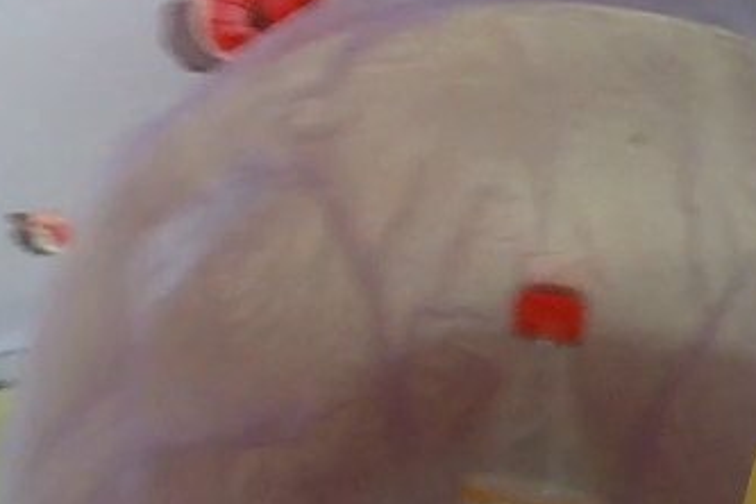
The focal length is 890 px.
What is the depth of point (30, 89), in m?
0.471
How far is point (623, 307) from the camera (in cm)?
36.9
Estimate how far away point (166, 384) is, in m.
0.294
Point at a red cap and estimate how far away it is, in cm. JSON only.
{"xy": [548, 309], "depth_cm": 38.7}
